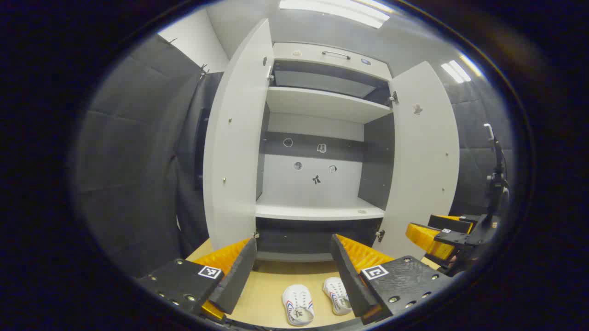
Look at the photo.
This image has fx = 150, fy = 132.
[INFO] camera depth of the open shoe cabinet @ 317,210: 46.8 cm.
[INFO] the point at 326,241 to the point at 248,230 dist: 37.6 cm.
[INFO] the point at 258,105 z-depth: 35.5 cm.
